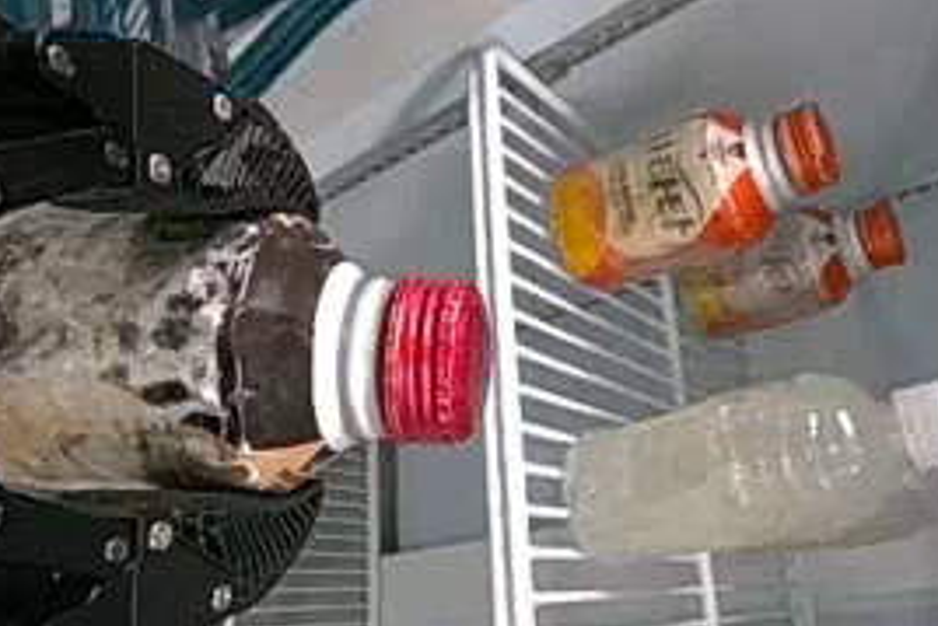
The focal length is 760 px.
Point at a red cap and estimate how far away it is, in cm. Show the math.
Position in the image: (435, 333)
Opposite edges: (435, 281), (435, 442)
Apparent span = 442 − 281 = 161 px
Actual span ≈ 3.5 cm
Depth = focal length × actual span ÷ apparent span = 760 × 3.5 ÷ 161 = 16.5 cm
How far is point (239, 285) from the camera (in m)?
0.147
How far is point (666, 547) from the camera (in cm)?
31.0
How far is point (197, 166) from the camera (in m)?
0.143
